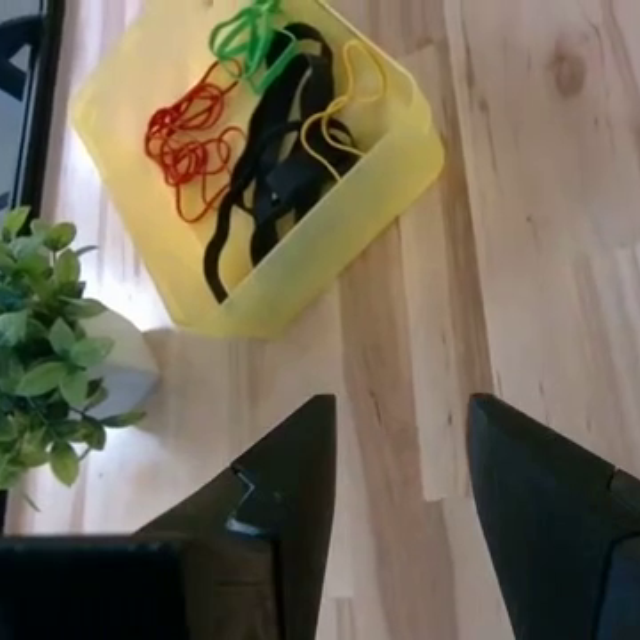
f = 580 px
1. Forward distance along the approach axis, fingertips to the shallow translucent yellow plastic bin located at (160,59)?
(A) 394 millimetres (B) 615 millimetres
A
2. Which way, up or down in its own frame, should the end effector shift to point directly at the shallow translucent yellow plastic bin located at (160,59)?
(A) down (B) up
B
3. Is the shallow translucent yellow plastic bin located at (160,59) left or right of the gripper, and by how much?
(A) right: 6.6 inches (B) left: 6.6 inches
B
